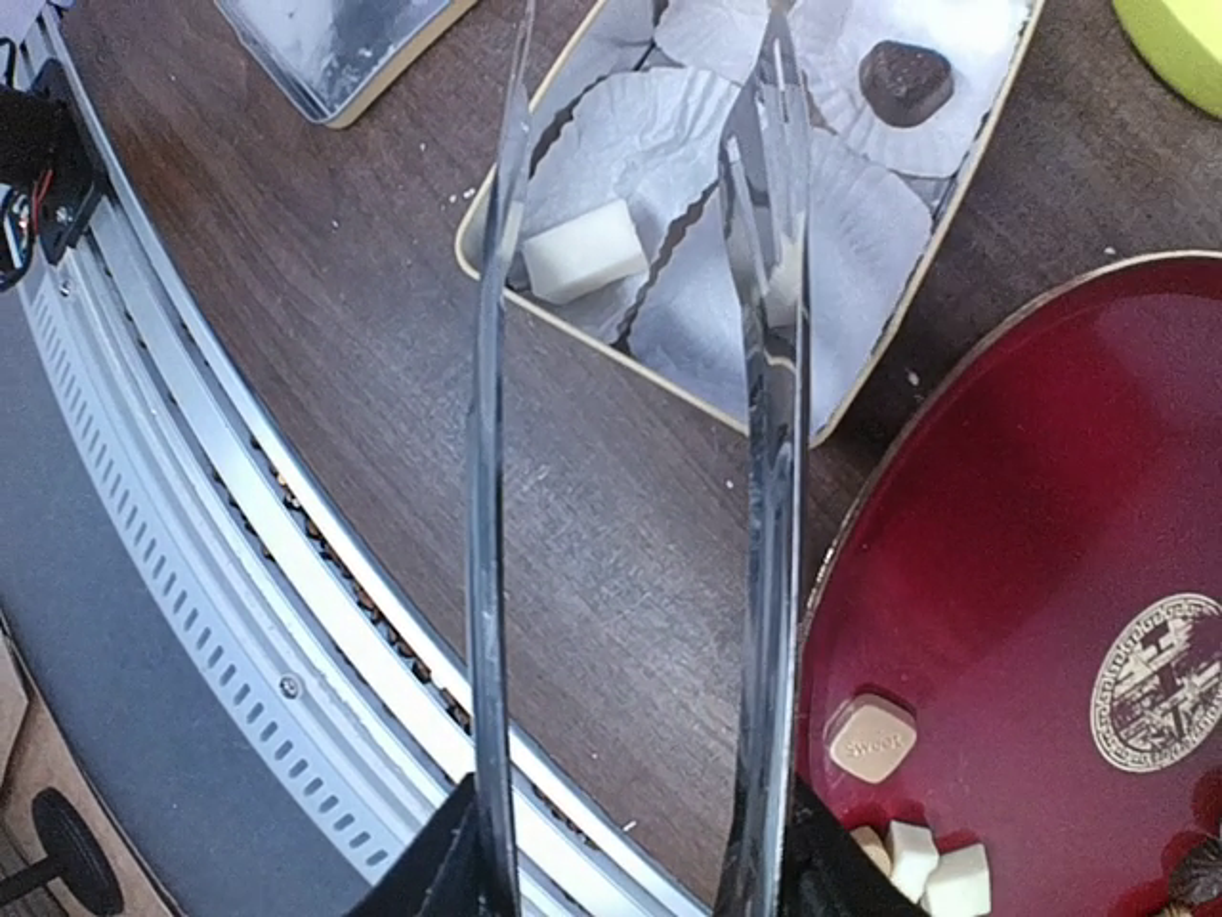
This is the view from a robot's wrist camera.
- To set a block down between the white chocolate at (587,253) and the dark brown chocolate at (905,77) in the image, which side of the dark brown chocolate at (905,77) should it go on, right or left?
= left
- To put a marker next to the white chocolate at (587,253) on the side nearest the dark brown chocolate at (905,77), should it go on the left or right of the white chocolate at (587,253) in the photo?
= right
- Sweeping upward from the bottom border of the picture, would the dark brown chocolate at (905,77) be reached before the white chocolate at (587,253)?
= no
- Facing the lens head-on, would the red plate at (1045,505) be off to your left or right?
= left
